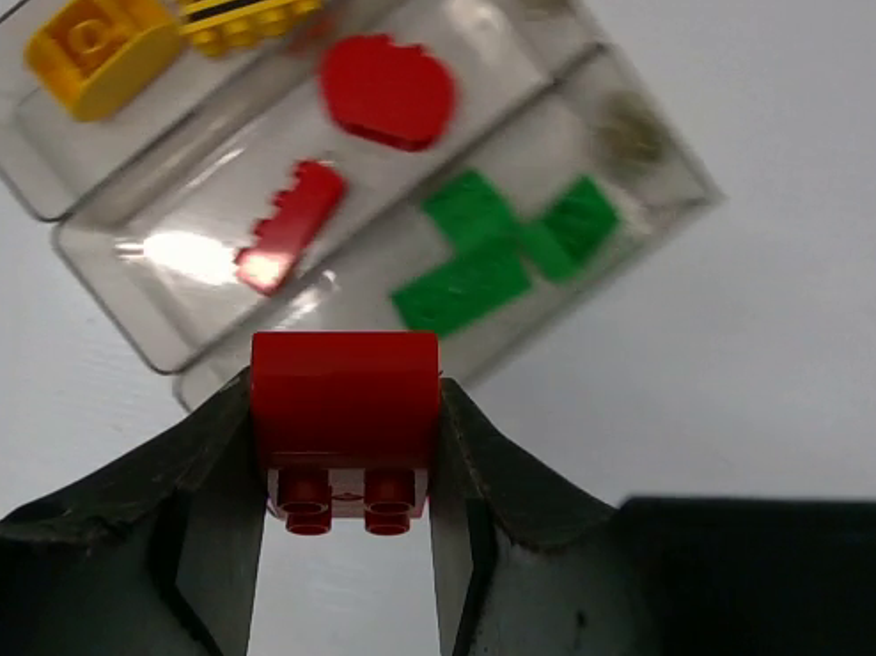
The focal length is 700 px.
Give an estimate of the distance between the red lego located at (387, 91) and the red plastic toy brick located at (304, 206). Use mm. Estimated: 62mm.
Not the length, the width: how wide is the green brick located at (481, 279) (mm)? Something like 30mm.
How wide is the red plastic toy brick located at (304, 206), for grasping purposes (mm)? I'd put it at 20mm.
Could you tell me how long the red plastic toy brick located at (304, 206) is in the real world (mm)? My estimate is 64mm.
Can u tell how long the green brick located at (481, 279) is
Use mm. Estimated 63mm.
